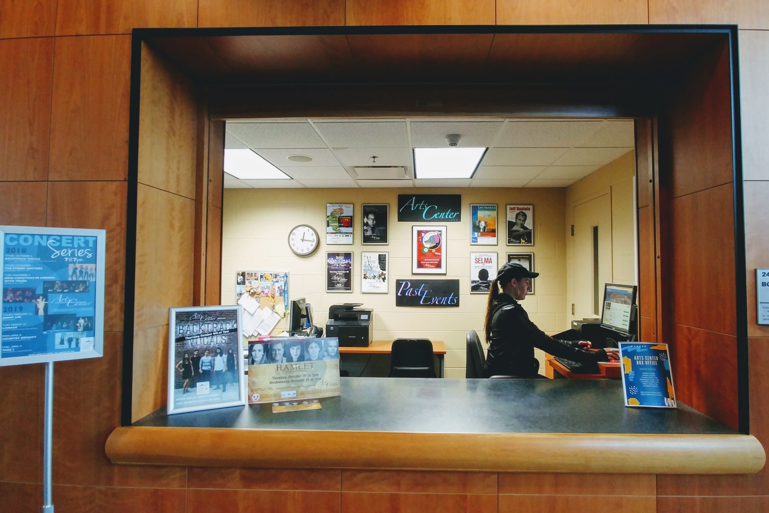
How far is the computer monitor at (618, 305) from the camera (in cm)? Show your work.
Edges: (621, 283), (621, 332)
Physical size: about 36.5 cm
Size in the image = 332 - 283 = 49 px
Focal length: about 370 px
Distance = focal length * physical size / size in the image = 370 * 36.5 / 49 = 275.6 cm
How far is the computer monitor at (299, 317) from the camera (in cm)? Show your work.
Edges: (300, 298), (300, 333)
Physical size: about 38.6 cm
Size in the image = 333 - 298 = 35 px
Distance = focal length * physical size / size in the image = 370 * 38.6 / 35 = 408.1 cm
